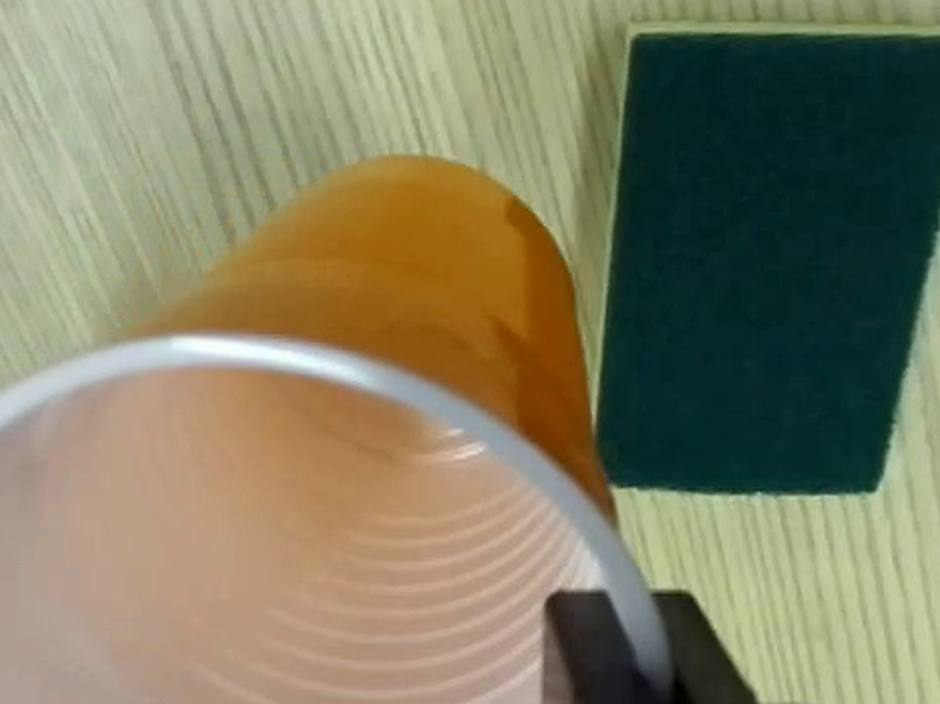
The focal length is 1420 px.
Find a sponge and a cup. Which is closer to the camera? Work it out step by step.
Sponge: at (792, 122), depth ≈ 30.1 cm
Cup: at (242, 534), depth ≈ 22.2 cm
Comparison: 22.2 < 30.1
Closer to the camera: cup
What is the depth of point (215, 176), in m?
0.334
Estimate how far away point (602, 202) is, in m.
0.328
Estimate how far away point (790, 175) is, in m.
0.307
